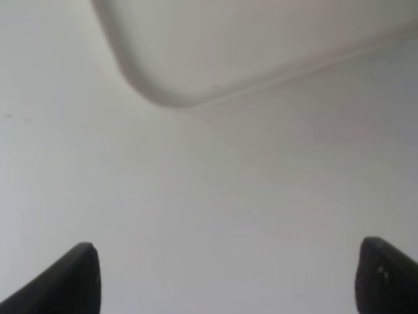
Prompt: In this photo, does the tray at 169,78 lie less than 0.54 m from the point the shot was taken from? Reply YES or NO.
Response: YES

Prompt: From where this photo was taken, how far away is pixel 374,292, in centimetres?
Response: 9.9 cm

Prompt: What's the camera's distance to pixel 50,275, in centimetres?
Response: 8.8 cm

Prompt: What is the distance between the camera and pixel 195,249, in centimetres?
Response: 24.9 cm

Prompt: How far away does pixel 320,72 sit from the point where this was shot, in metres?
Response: 0.243 m

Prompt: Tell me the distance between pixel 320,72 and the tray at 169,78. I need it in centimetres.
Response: 9.2 cm

